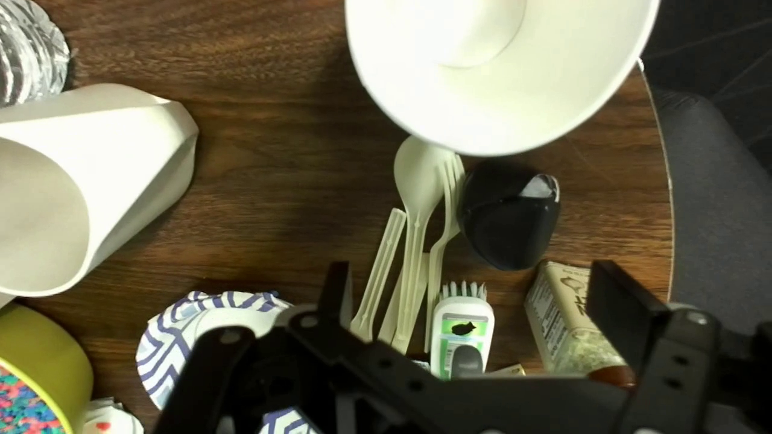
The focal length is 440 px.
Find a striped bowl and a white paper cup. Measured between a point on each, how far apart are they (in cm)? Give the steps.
Striped bowl: pixel (160, 355), depth: about 30.8 cm
White paper cup: pixel (500, 90), depth: about 19.1 cm
Gap across the image: about 25.7 cm
Depth gap = 30.8 - 19.1 = 11.7 cm
Distance = sqrt(gap across the image^2 + depth gap^2) = sqrt(25.7^2 + 11.7^2) = 28.2 cm
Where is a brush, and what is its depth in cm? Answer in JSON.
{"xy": [463, 331], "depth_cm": 28.6}
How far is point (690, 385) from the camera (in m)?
0.085
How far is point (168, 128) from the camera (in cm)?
19.8
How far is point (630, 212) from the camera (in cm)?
26.8
